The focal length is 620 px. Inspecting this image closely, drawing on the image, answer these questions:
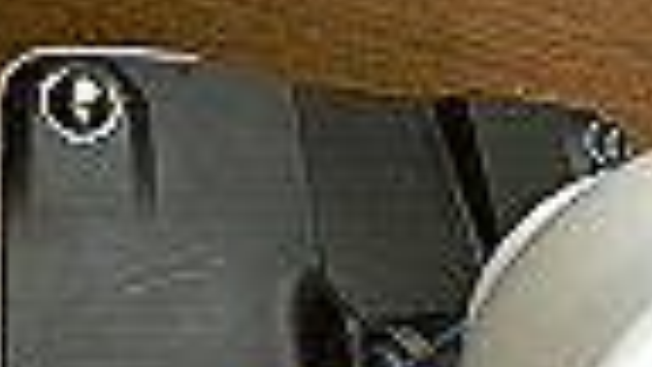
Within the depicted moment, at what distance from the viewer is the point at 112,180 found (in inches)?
18.26

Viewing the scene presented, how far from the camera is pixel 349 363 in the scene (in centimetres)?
42.2

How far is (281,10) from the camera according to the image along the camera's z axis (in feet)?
2.601

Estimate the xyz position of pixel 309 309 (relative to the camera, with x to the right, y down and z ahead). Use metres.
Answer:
(-0.013, 0.096, 0.462)

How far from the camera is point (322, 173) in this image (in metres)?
0.577

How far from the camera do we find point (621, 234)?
136 millimetres

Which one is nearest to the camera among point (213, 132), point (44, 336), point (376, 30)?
point (44, 336)

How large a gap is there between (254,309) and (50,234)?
0.491 ft

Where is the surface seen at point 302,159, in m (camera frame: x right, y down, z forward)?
(-0.020, -0.020, 0.529)

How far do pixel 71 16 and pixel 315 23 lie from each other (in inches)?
11.06

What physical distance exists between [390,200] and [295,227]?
0.132 meters

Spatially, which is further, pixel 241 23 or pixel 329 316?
pixel 241 23

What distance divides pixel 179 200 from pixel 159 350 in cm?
11.4

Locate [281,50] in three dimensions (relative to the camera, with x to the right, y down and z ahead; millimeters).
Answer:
(-51, -155, 744)

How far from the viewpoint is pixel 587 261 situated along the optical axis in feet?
0.445

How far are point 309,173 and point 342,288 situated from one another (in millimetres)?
114

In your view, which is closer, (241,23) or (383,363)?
(383,363)

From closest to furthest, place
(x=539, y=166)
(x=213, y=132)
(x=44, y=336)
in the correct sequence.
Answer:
(x=44, y=336) → (x=213, y=132) → (x=539, y=166)

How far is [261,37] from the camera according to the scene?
2.470 feet

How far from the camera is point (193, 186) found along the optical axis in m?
0.484

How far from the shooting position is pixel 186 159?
1.612ft

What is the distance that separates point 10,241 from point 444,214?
38.1 cm

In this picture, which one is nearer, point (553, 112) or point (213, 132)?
point (213, 132)
